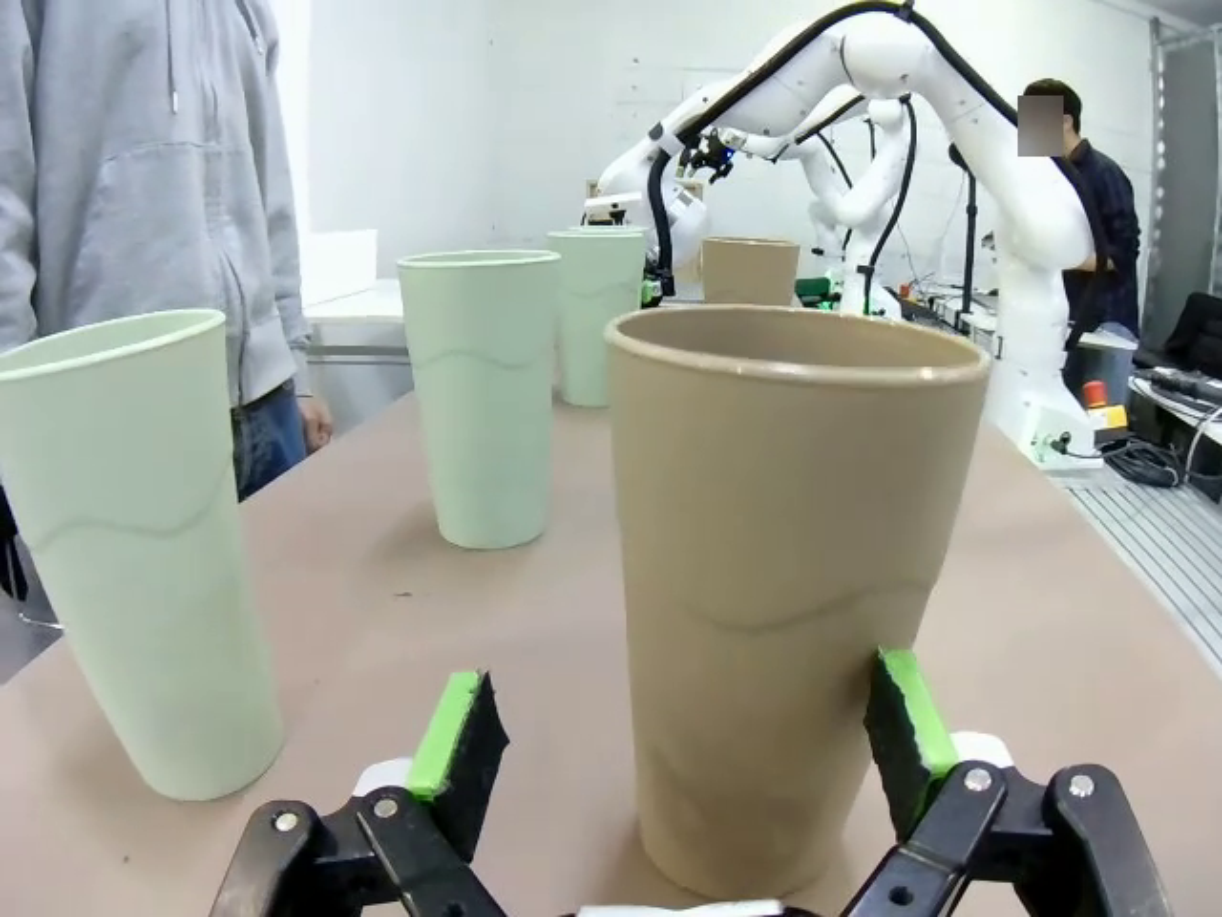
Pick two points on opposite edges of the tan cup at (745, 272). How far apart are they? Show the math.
Real size ≈ 8.1 cm
Edges: (703, 272), (797, 272)
Size in the image = 797 − 703 = 94 px
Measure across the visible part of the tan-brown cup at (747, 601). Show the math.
Real size ≈ 6.9 cm
Edges: (628, 608), (929, 591)
Size in the image = √((929 − 628)² + (608 − 591)²) = 301 px
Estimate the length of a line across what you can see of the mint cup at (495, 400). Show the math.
Real size ≈ 7.1 cm
Edges: (419, 400), (550, 400)
Size in the image = 550 − 419 = 131 px
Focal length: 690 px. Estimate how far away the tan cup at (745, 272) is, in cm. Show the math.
Distance from the camera = focal length × real size ÷ size in the image = 690 × 8.1 ÷ 94 = 59.5 cm
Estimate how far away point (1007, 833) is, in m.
0.076
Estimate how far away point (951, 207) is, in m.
2.977
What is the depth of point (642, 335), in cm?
17.0
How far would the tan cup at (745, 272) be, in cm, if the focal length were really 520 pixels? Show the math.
Distance from the camera = focal length × real size ÷ size in the image = 520 × 8.1 ÷ 94 = 44.8 cm
